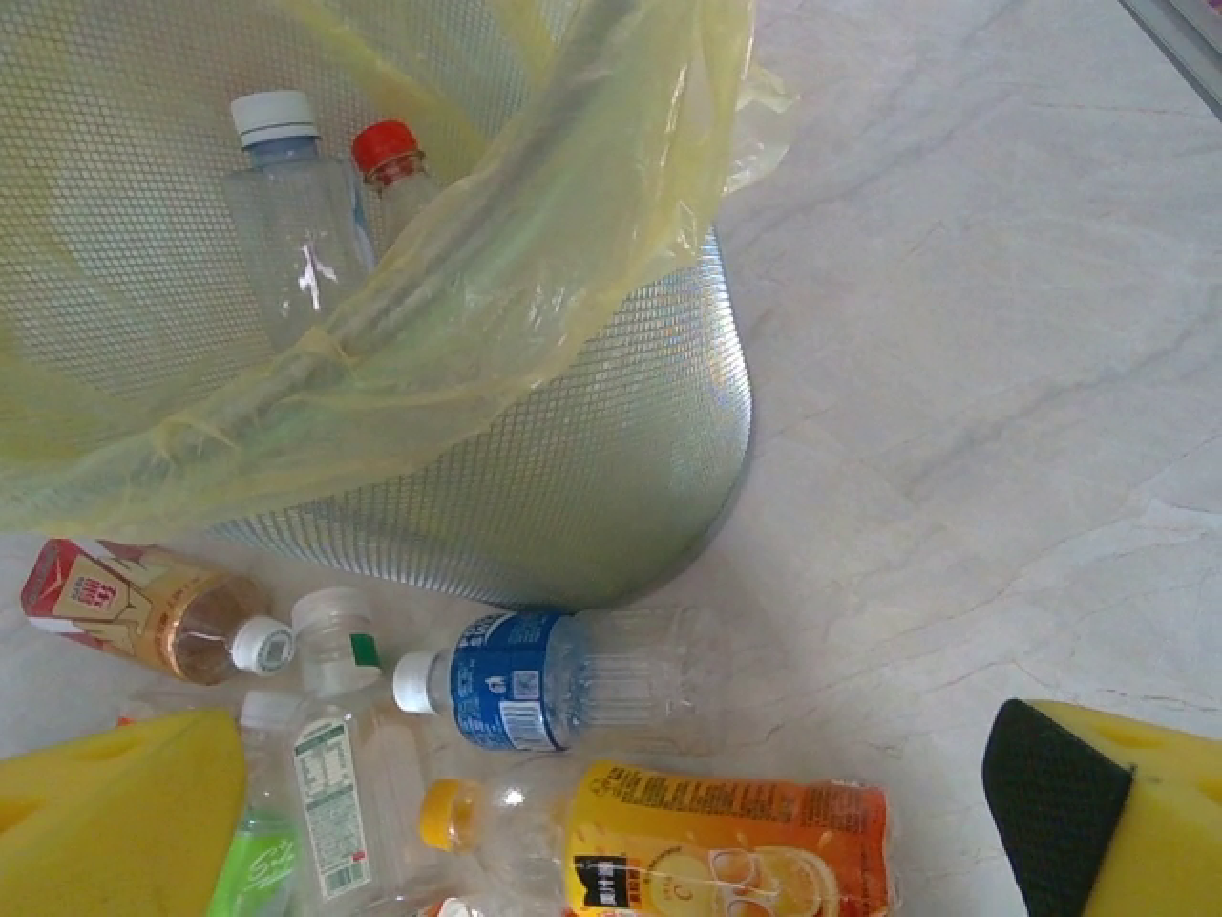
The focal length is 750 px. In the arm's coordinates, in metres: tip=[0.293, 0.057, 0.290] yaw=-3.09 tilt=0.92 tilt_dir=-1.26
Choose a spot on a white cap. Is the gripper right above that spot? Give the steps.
White cap: pixel (275, 117)
Spot straight below the gripper: (813, 776)
Offset right in the picture ≈ -0.176 m
Offset up in the picture ≈ 0.260 m
Picture right, in the arm's axes = (cos(yaw), sin(yaw)) = (cos(-3.09), sin(-3.09)) = (-0.999, -0.052)
Picture up, in the arm's axes = (-sin(yaw), cos(yaw)) = (0.052, -0.999)
Move = offset right × picture right + offset up × picture up = -0.176 × (-0.999, -0.052) + 0.260 × (0.052, -0.999) = (0.189, -0.251) m
Goal = tip + move = (0.293, 0.057) + (0.189, -0.251) = (0.482, -0.194) m
Length of the move = √(0.189² + (-0.251)²) = 0.314 m
Lined up (within 0.02 m)? 0.314 ≥ 0.02, so no
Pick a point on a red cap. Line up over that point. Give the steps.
Red cap: pixel (390, 161)
Spot straight below the gripper: (813, 776)
Offset right in the picture ≈ -0.152 m
Offset up in the picture ≈ 0.272 m
Picture right, in the arm's axes = (cos(yaw), sin(yaw)) = (cos(-3.09), sin(-3.09)) = (-0.999, -0.052)
Picture up, in the arm's axes = (-sin(yaw), cos(yaw)) = (0.052, -0.999)
Move = offset right × picture right + offset up × picture up = -0.152 × (-0.999, -0.052) + 0.272 × (0.052, -0.999) = (0.166, -0.264) m
Goal = tip + move = (0.293, 0.057) + (0.166, -0.264) = (0.459, -0.207) m
Length of the move = √(0.166² + (-0.264)²) = 0.312 m
Already lined up (within 0.02 m)? 0.312 ≥ 0.02, so no
